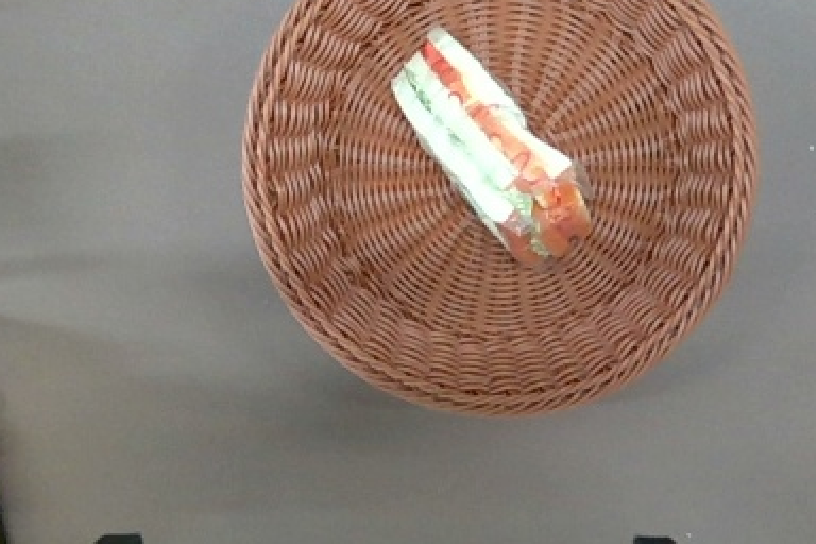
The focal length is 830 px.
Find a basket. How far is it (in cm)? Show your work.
Pixel: (617, 62)
Edge pixels: (245, 157), (755, 157)
Size in the image = 755 − 245 = 510 px
Real size ≈ 28.9 cm
Depth = focal length × real size ÷ size in the image = 830 × 28.9 ÷ 510 = 47.0 cm
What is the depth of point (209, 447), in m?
0.58
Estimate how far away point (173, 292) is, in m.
0.55
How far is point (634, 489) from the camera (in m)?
0.57
